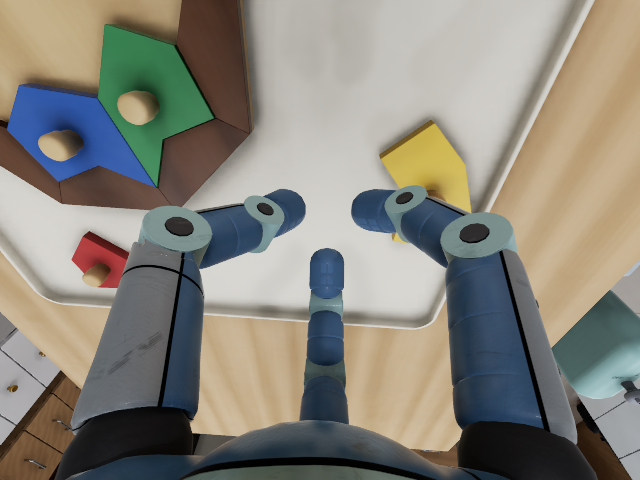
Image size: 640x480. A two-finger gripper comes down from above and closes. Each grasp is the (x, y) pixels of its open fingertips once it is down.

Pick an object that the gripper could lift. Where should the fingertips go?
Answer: [[117, 65], [169, 136]]

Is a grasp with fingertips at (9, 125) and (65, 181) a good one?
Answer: No

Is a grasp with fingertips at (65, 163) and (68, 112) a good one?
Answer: Yes

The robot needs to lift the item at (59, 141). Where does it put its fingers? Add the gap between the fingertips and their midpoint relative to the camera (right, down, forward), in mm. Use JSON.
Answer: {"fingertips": [[39, 109], [95, 167]], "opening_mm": 37, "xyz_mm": [-148, -58, 164]}

